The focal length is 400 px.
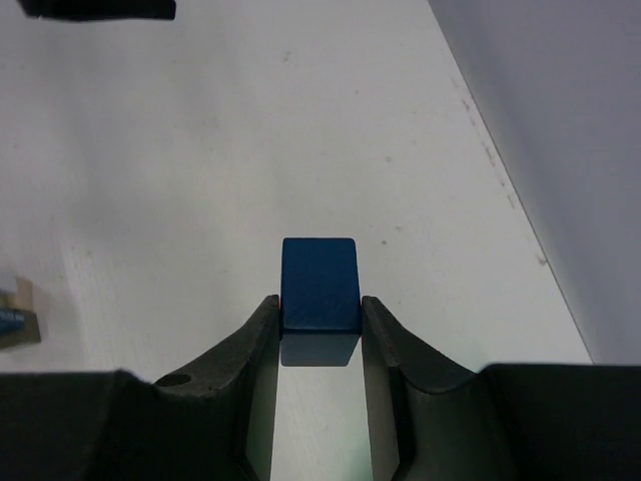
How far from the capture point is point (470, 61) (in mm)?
563

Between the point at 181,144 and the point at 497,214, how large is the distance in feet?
1.296

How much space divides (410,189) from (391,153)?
0.052 meters

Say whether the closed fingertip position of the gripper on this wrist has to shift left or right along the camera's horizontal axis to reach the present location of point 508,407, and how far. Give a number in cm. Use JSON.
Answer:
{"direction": "right", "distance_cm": 1.6}

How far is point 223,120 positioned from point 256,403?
0.433 metres

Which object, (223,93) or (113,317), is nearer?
(113,317)

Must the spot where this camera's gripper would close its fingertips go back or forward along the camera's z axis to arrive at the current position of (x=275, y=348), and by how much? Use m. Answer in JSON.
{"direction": "back", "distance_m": 0.054}

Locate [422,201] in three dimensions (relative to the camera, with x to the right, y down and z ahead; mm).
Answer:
(116, -56, 489)

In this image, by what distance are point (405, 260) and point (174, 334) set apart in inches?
10.34

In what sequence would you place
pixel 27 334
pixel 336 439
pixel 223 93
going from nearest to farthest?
1. pixel 27 334
2. pixel 336 439
3. pixel 223 93

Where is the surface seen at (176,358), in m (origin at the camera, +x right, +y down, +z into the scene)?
(-0.146, 0.107, 0.377)

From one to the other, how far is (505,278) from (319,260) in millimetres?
409

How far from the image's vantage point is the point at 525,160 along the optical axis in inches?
21.07

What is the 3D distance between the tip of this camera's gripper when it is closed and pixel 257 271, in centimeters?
28.6

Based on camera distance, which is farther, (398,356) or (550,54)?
(550,54)

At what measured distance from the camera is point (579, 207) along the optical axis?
49.5cm

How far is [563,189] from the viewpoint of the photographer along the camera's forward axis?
506mm

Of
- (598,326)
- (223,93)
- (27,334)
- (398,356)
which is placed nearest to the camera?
(398,356)

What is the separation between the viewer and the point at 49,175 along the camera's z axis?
39.2cm

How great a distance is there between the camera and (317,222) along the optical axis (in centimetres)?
45.1

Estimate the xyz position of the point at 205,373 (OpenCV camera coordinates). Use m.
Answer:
(-0.024, 0.024, 0.075)

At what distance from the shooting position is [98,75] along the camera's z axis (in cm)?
43.0

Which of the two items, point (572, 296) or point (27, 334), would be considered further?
point (572, 296)

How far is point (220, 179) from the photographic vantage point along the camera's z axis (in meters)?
0.435

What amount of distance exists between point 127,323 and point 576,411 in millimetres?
408

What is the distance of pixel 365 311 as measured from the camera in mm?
125

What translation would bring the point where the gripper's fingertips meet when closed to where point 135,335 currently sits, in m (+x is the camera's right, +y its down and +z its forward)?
(-0.183, 0.067, 0.225)
